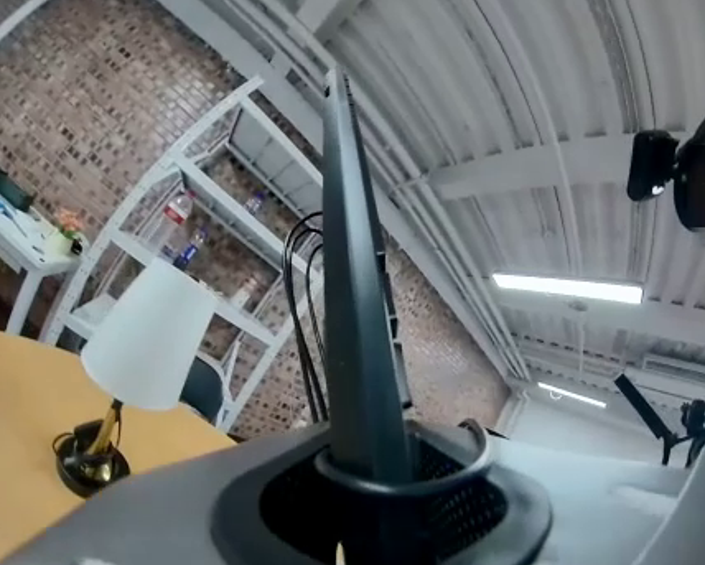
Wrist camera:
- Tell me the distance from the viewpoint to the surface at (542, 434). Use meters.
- 3.19 meters
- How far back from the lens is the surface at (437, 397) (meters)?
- 3.04 meters
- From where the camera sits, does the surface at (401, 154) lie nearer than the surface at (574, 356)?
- yes
